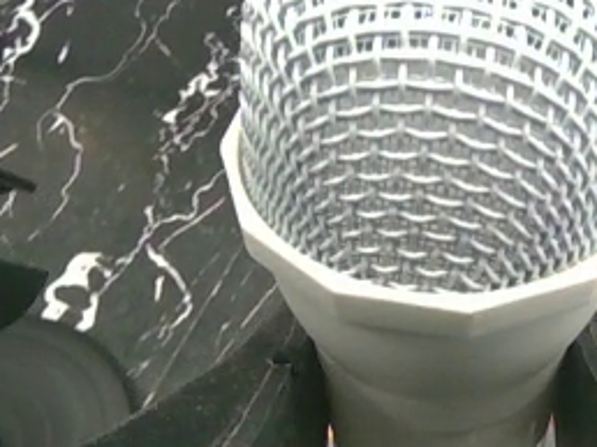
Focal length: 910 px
[request] pixel x=422, y=346 further than 52 mm from cam
Yes or no?
[reply] Yes.
[request] Could you work out the distance between pixel x=378, y=311 and pixel x=510, y=237?
[reply] Roughly 15 mm in a straight line.
[request] Depth reading at pixel x=204, y=323?
[reply] Roughly 403 mm.
[request] What depth does the camera see pixel x=378, y=311 at?
[reply] The camera is 89 mm from pixel x=378, y=311.
[request] Where along the depth axis is pixel x=382, y=170, counting from the camera?
[reply] Maybe 84 mm.
[request] Using depth, how far is pixel x=422, y=346 from pixel x=204, y=323?
[reply] That's roughly 316 mm.
[request] Find the depth of pixel x=537, y=77.
[reply] Close to 79 mm.
[request] Guess how far pixel x=510, y=237 is from the lens.
[reply] 85 mm.
